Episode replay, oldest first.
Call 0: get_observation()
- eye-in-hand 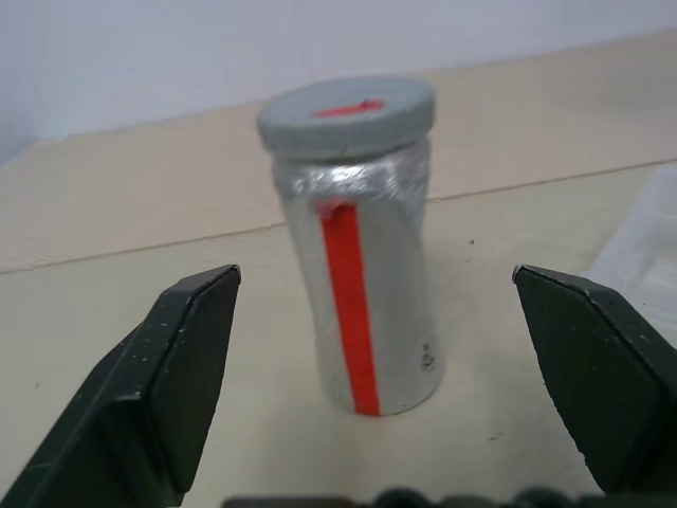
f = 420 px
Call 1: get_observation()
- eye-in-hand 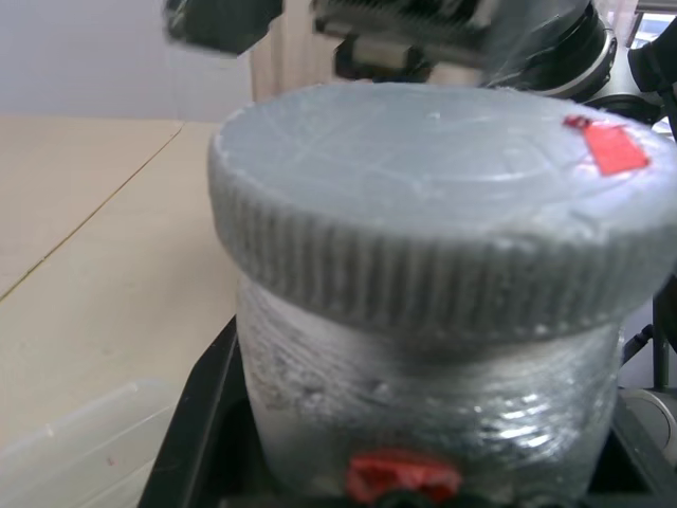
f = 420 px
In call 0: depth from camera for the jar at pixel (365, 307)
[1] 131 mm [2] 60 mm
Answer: 1
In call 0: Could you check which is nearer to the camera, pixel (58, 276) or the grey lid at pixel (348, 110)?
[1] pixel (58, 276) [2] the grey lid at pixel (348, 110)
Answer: 2
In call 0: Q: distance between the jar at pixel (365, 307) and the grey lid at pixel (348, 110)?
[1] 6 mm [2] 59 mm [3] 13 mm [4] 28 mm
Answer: 2
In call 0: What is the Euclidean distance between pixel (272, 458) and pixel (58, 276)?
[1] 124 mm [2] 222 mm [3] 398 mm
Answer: 2
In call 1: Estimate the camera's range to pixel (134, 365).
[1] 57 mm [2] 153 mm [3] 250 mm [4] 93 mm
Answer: 3
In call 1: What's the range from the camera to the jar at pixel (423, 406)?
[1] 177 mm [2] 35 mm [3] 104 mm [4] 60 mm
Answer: 4
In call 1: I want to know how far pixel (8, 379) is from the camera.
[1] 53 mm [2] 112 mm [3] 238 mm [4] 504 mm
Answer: 3
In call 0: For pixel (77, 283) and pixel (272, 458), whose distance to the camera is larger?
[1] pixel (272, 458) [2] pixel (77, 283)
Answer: 2
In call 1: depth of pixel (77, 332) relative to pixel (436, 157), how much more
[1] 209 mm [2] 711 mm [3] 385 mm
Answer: 1
